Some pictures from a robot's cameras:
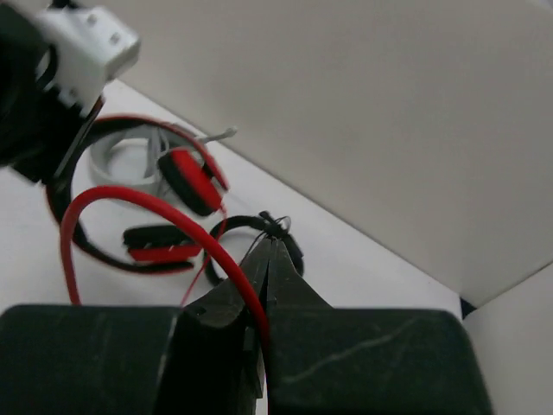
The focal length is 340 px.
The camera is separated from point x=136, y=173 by 64 cm.
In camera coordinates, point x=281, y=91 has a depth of 69 cm.
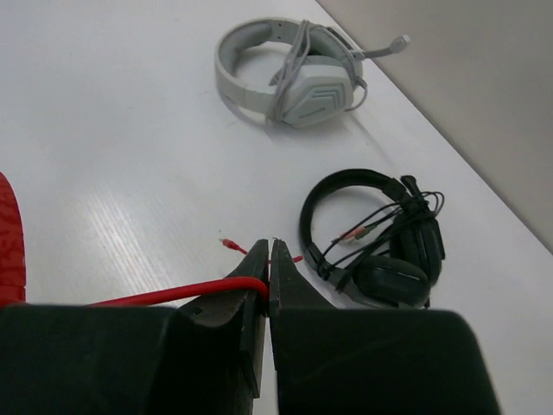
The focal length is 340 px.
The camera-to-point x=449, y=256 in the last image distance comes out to 47 cm.
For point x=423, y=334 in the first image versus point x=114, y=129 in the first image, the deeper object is point x=114, y=129 in the first image.
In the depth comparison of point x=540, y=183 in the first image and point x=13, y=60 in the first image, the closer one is point x=13, y=60 in the first image.
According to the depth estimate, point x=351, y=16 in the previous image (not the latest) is 57 cm from the camera.
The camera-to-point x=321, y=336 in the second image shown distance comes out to 3 cm.
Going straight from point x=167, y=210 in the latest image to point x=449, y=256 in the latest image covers 38 cm.
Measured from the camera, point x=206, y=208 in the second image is 41 cm away.
